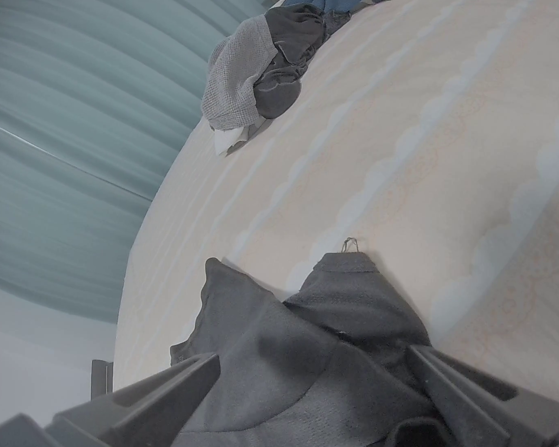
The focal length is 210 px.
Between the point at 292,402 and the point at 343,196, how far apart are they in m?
0.13

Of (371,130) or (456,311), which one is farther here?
(371,130)

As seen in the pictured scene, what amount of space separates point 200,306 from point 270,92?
271 millimetres

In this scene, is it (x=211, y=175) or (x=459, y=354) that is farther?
(x=211, y=175)

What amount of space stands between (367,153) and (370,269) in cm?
8.2

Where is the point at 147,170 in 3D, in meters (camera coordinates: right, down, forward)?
(-0.912, -0.382, 1.350)

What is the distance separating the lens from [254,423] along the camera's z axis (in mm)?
93

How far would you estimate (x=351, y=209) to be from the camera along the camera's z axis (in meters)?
0.13

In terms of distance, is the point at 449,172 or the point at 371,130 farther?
the point at 371,130

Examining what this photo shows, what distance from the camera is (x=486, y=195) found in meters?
0.07

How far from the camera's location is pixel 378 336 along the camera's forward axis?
0.07 meters

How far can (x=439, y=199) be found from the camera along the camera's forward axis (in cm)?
8.7

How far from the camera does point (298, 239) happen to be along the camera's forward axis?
14.9 centimetres

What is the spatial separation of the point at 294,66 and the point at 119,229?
1.76m

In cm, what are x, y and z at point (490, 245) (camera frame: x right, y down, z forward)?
(8.8, 0.7, 6.2)

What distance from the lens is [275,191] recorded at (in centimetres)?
19.5

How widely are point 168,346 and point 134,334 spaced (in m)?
0.34

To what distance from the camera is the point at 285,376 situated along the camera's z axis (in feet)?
0.31

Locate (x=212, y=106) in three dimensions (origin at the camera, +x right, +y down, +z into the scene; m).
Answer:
(-0.092, -0.156, 0.264)

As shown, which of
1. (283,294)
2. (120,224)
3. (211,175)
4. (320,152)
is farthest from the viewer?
(120,224)

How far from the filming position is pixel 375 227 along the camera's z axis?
4.28 inches

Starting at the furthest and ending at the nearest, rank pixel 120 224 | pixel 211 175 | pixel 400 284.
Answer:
1. pixel 120 224
2. pixel 211 175
3. pixel 400 284

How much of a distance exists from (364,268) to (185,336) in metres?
0.23
